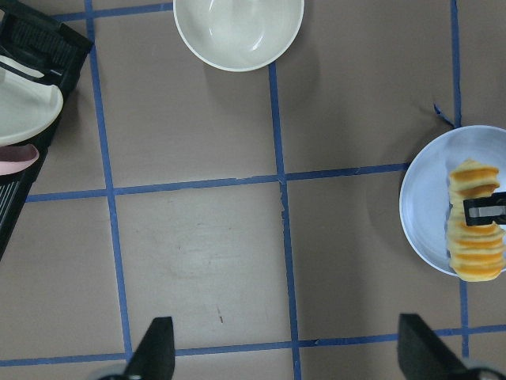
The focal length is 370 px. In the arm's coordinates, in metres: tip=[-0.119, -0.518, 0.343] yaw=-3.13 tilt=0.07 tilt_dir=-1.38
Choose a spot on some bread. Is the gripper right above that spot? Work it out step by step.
Bread: pixel (477, 247)
Spot straight below the gripper: (269, 222)
Gap right in the picture: about 0.259 m
Gap up in the picture: about -0.030 m
Picture right, in the arm's axes = (cos(yaw), sin(yaw)) = (cos(-3.13), sin(-3.13)) = (-1.000, -0.012)
Picture up, in the arm's axes = (-sin(yaw), cos(yaw)) = (0.012, -1.000)
Move = gap right * picture right + gap up * picture up = 0.259 * (-1.000, -0.012) + (-0.030) * (0.012, -1.000) = (-0.259, 0.027) m
Goal = tip + move = (-0.119, -0.518) + (-0.259, 0.027) = (-0.378, -0.491) m
Length of the move = sqrt((-0.259)^2 + 0.027^2) = 0.260 m
Lined up (within 0.02 m)? 0.260 >= 0.02, so no
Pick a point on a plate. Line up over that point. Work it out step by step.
Plate: pixel (424, 198)
Spot straight below the gripper: (269, 222)
Gap right in the picture: about 0.210 m
Gap up in the picture: about 0.030 m
Picture right, in the arm's axes = (cos(yaw), sin(yaw)) = (cos(-3.13), sin(-3.13)) = (-1.000, -0.012)
Picture up, in the arm's axes = (-sin(yaw), cos(yaw)) = (0.012, -1.000)
Move = gap right * picture right + gap up * picture up = 0.210 * (-1.000, -0.012) + 0.030 * (0.012, -1.000) = (-0.210, -0.033) m
Goal = tip + move = (-0.119, -0.518) + (-0.210, -0.033) = (-0.329, -0.551) m
Length of the move = sqrt((-0.210)^2 + (-0.033)^2) = 0.213 m
Lined up before moving (within 0.02 m)? 0.213 >= 0.02, so no
